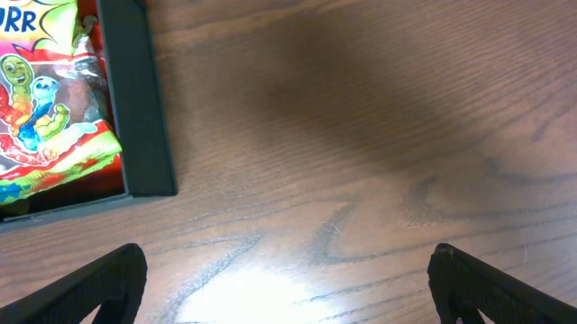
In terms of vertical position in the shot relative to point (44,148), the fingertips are further down.
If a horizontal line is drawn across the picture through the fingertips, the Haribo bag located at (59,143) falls above it.
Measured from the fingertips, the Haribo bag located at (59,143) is 163 millimetres away.
